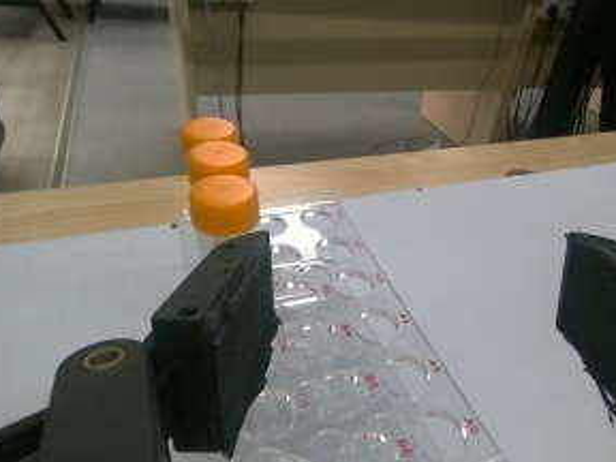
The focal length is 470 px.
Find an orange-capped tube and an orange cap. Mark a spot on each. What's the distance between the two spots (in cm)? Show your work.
Orange-capped tube: at (202, 129), depth ≈ 17.5 cm
Orange cap: at (223, 193), depth ≈ 14.3 cm
Gap in the image plane ≈ 3.4 cm
Depth gap = 17.5 − 14.3 = 3.2 cm
Straight-line distance = √(gap in the image plane² + depth gap²) = √(3.4² + 3.2²) = 4.7 cm
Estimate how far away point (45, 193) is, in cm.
37.1
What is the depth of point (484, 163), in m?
0.51
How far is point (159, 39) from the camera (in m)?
2.93
